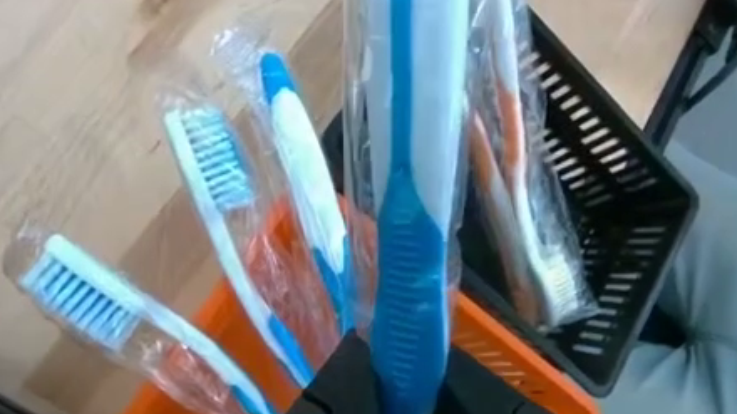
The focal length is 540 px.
Q: From the jaws, how far left or right is the black basket located at <612, 198>?
A: right: 121mm
Q: how much sideways and how much vertical for the gripper to target the orange basket located at <511, 364>
A: right: 52mm, then down: 54mm
Q: find the forward offset of the black basket located at <612, 198> from the fingertips along the gripper's axis
A: 166mm
